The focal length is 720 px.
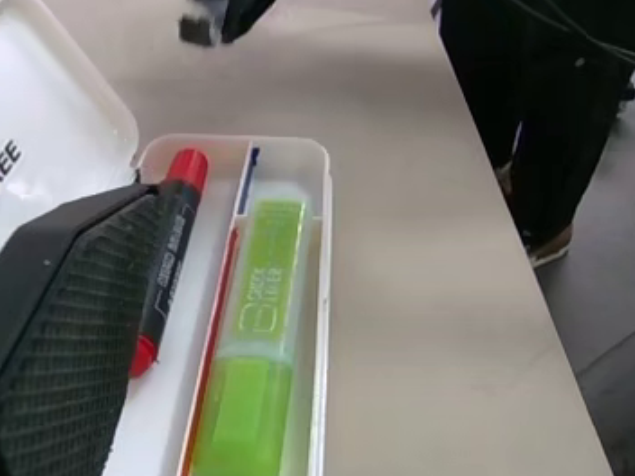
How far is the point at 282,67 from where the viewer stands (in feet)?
1.40

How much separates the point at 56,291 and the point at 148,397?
0.18 m

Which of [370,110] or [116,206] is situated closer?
[116,206]

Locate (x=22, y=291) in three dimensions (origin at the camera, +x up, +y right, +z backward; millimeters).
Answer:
(-5, -28, -70)

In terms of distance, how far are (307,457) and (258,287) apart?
0.07 metres

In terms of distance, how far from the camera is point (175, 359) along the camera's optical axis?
0.25 metres

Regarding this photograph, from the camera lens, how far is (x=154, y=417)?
233mm

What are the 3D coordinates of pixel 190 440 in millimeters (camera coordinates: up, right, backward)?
(-61, -38, -224)

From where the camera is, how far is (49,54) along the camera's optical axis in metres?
0.30

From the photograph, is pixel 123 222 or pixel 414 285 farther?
pixel 414 285

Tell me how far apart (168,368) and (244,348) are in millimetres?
28

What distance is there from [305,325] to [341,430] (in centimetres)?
4.8

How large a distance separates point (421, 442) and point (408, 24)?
338mm

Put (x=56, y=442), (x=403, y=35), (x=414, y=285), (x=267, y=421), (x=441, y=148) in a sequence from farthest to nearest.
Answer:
(x=403, y=35) > (x=441, y=148) > (x=414, y=285) > (x=267, y=421) > (x=56, y=442)

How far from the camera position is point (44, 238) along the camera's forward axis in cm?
7.7

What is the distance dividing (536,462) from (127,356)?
0.17m

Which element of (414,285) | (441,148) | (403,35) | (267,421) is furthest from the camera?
(403,35)

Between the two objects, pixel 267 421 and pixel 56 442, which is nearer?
pixel 56 442

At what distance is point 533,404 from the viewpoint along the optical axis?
237mm

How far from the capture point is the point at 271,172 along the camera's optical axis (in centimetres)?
34.1

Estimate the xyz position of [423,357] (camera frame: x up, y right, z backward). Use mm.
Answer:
(-42, 37, -254)

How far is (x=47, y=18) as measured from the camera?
0.966 feet

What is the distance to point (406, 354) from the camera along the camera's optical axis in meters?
0.26
